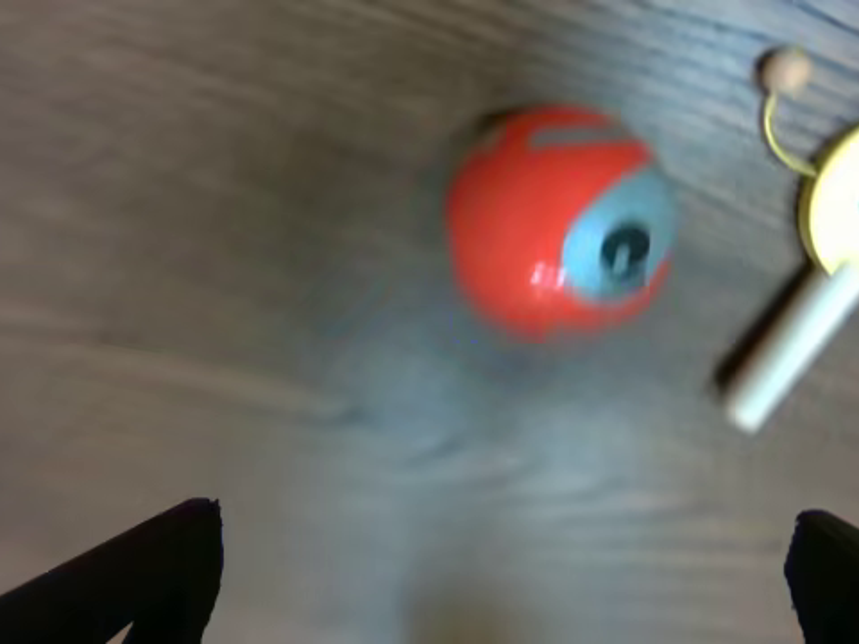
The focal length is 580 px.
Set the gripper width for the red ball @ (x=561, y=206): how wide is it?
Roughly 5.1 cm
